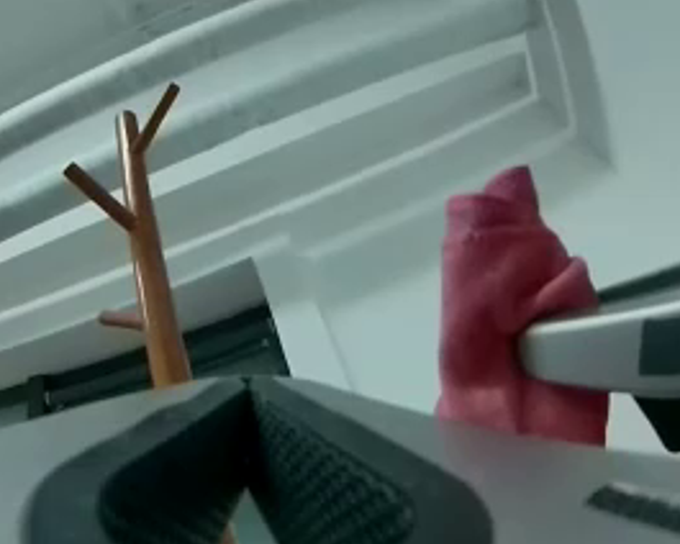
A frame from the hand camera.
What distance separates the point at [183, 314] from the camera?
Close to 1.008 m.
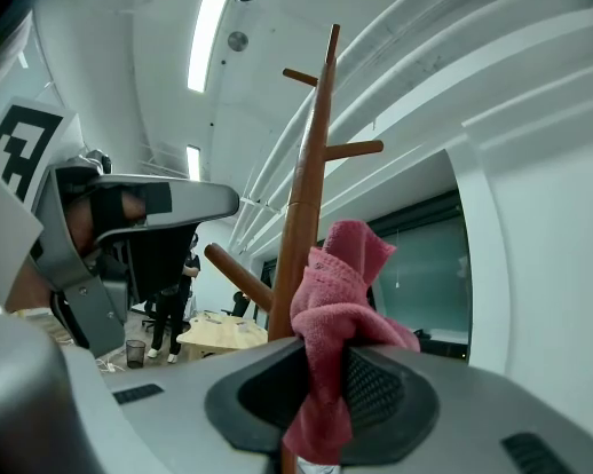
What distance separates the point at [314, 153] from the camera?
Close to 0.165 m.
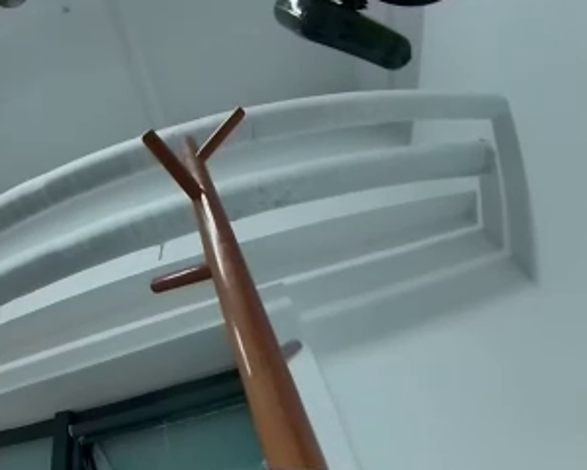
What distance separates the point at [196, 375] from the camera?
Close to 0.910 m.
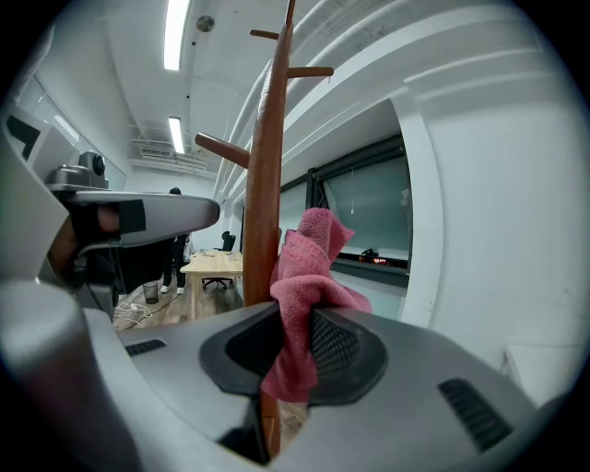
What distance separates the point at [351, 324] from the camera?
Close to 0.063 m.
